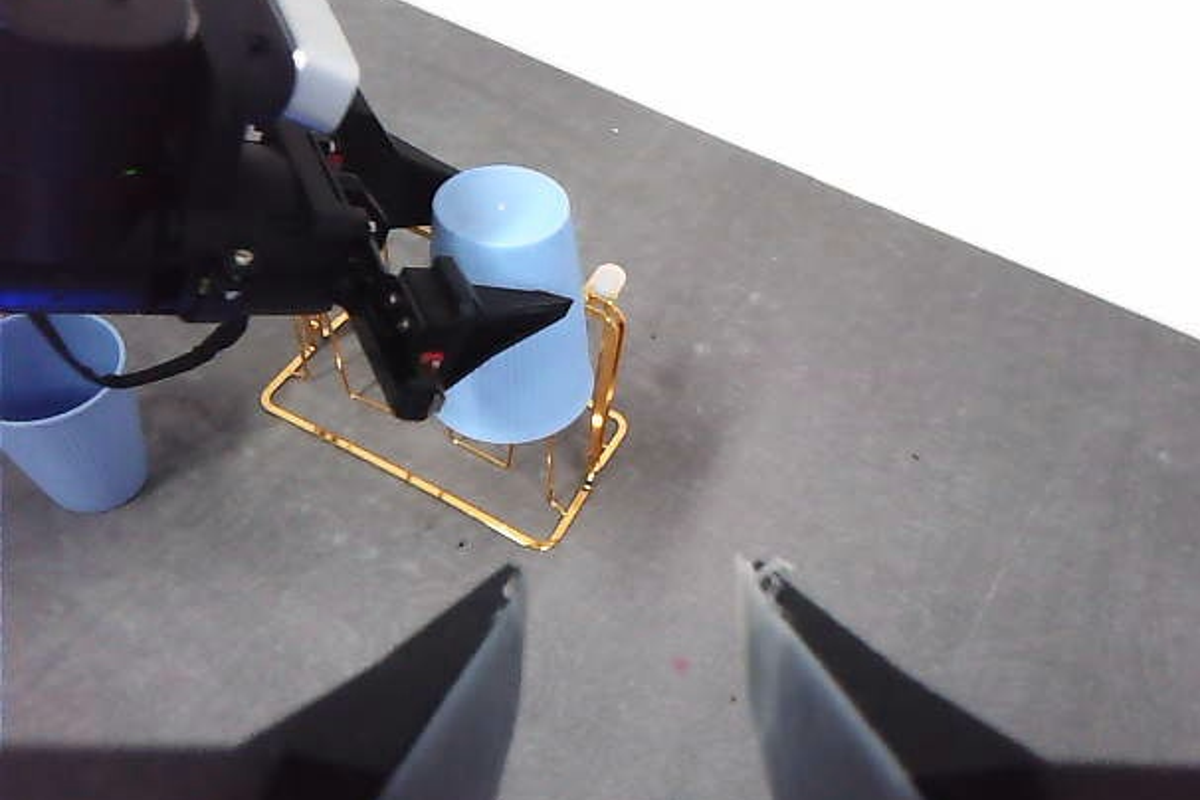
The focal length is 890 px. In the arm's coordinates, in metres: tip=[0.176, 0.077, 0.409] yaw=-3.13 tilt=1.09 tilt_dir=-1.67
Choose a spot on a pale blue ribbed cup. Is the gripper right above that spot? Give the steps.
Pale blue ribbed cup: pixel (68, 430)
Where the gripper would land: below the image
Error right in the image ≈ -0.243 m
Error up in the image ≈ 0.226 m
Image right, in the arm's axes = (cos(yaw), sin(yaw)) = (cos(-3.13), sin(-3.13)) = (-1.000, -0.012)
Image up, in the arm's axes = (-sin(yaw), cos(yaw)) = (0.012, -1.000)
Move = error right · image right + error up · image up = -0.243 · (-1.000, -0.012) + 0.226 · (0.012, -1.000) = (0.246, -0.223) m
Target = tip + move = (0.176, 0.077) + (0.246, -0.223) = (0.422, -0.146) m
Length of the move = √(0.246² + (-0.223)²) = 0.332 m
Lined up (within 0.02 m)? 0.332 ≥ 0.02, so no
